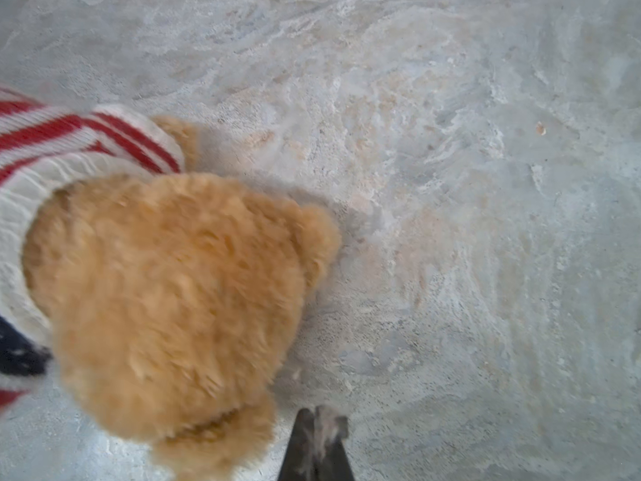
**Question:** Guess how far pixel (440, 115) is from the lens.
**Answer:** around 25.9cm

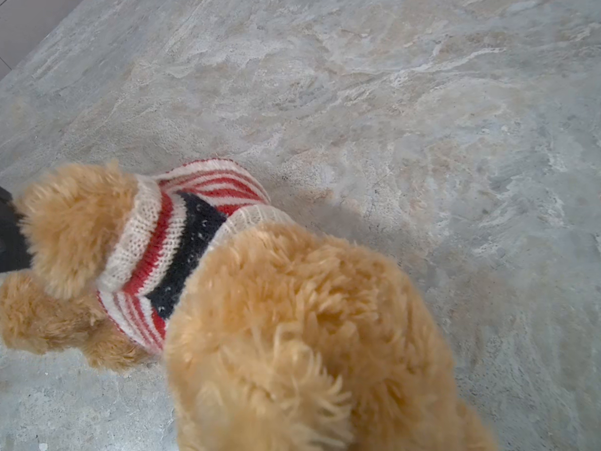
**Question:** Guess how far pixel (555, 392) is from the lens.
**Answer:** around 24.0cm

